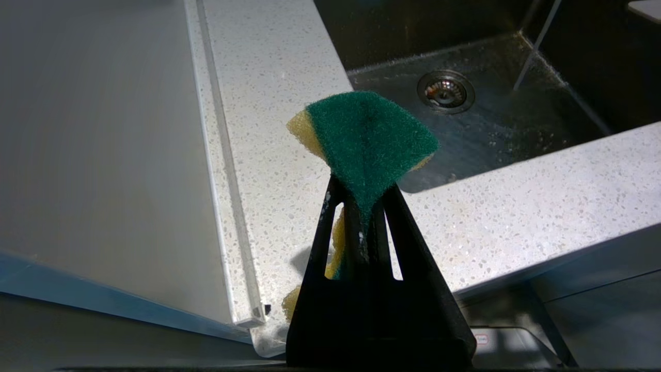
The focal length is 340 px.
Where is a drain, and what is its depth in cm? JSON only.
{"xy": [446, 93], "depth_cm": 68.7}
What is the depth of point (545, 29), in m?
0.704
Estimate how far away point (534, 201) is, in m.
0.318
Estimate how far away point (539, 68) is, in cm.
71.3
